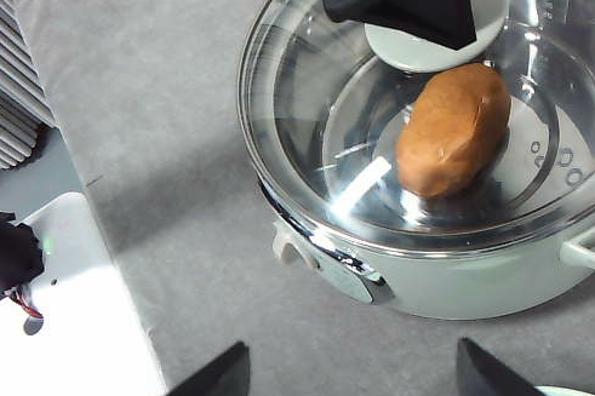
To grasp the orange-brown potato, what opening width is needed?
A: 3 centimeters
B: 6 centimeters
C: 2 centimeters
B
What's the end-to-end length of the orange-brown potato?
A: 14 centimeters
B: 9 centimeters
B
